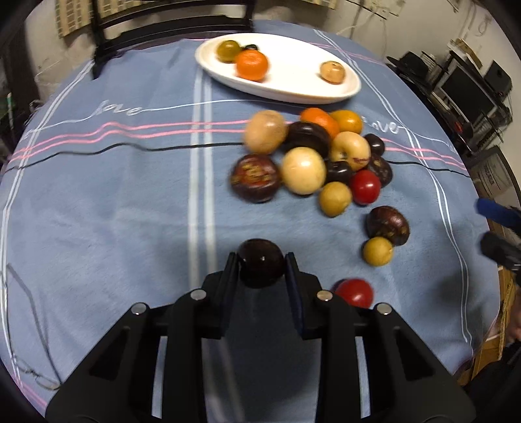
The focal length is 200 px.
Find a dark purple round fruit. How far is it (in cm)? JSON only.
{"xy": [260, 261], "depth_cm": 11.1}
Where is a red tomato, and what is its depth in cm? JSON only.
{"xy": [355, 292], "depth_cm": 11.7}
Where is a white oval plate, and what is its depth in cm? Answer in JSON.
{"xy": [293, 85], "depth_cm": 24.5}
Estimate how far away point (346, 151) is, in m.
0.170
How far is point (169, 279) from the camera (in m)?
0.124
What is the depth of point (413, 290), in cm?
13.9
